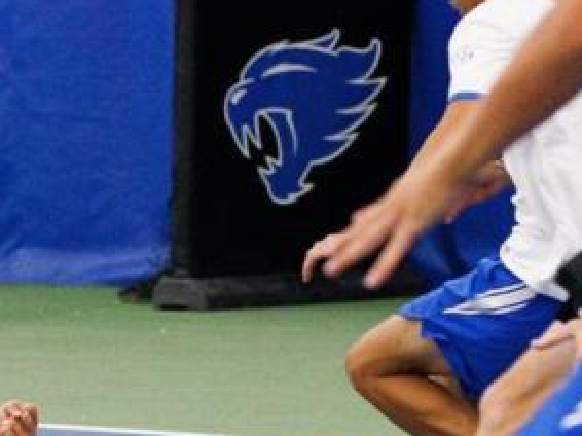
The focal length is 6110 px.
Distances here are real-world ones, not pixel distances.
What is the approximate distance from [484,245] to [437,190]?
2070cm

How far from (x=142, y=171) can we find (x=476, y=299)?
16.9 meters

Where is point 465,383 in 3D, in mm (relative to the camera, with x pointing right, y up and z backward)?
(338, -320, -11808)

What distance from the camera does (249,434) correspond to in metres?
17.3

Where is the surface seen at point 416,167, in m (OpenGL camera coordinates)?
(0.13, 0.05, -6.23)

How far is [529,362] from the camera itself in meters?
9.28

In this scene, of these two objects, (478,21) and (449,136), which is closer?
(449,136)

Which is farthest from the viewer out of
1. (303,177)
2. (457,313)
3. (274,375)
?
(303,177)

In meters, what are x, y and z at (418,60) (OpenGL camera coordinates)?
(0.57, 0.70, -27.35)

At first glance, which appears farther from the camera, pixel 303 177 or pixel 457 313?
pixel 303 177

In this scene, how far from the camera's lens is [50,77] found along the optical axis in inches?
1134

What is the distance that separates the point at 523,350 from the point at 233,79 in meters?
14.1

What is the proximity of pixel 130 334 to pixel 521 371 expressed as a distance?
14.6m

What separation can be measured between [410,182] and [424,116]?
2118 centimetres

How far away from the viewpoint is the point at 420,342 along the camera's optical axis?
11.8 meters

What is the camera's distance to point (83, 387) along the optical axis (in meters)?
20.1

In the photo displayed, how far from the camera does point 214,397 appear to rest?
19.3 meters

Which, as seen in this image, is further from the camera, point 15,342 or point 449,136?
point 15,342

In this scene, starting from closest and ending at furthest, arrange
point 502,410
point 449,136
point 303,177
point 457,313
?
point 449,136, point 502,410, point 457,313, point 303,177

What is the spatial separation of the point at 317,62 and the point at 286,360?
4869 mm

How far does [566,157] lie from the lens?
10861 mm

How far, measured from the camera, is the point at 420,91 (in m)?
27.4

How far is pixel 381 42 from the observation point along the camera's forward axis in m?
26.8
